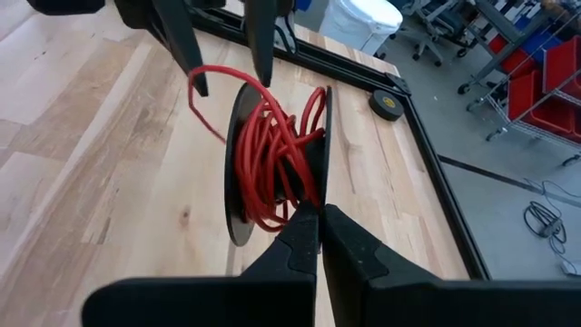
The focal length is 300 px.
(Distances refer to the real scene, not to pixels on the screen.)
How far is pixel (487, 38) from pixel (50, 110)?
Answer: 4083 mm.
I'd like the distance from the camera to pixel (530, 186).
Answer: 2450 mm.
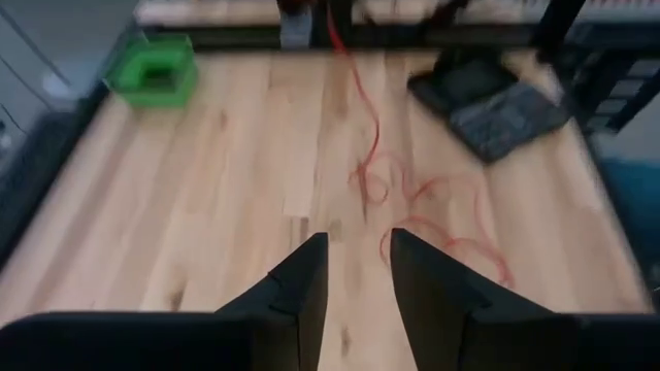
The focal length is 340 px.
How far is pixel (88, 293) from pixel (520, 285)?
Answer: 483 mm.
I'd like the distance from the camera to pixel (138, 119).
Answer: 519 mm.
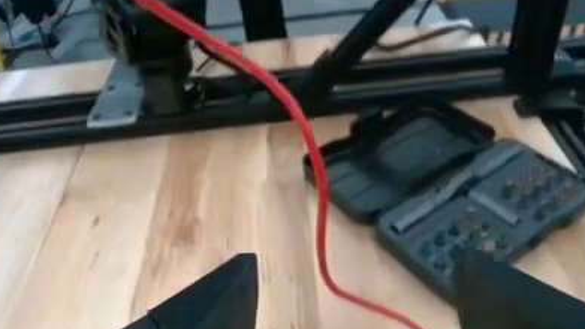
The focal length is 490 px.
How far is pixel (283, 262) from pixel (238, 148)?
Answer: 149 mm.
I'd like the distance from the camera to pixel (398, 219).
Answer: 356 mm.
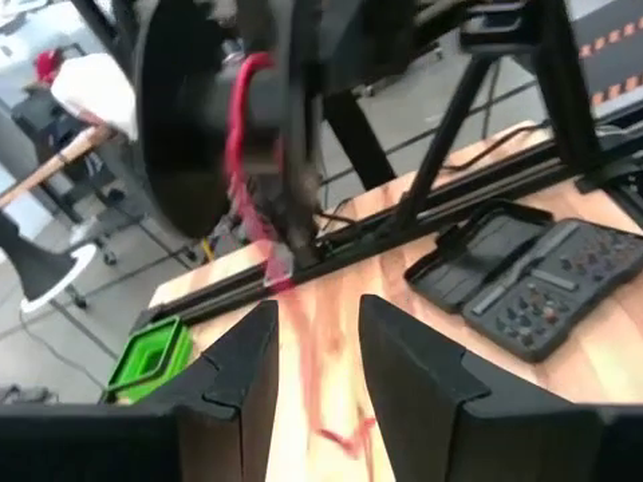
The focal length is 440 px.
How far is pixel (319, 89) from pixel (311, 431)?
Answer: 402 mm.
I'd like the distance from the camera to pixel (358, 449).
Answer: 406 mm.
